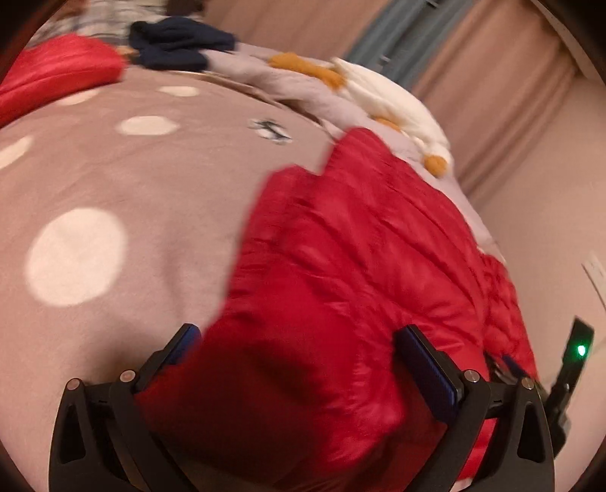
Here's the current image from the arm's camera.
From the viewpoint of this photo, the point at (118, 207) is 0.114 m away.
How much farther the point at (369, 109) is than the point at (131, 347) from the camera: 0.512 m.
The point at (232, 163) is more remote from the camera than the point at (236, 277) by 0.077 m.
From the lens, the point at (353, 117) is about 0.442 m away.
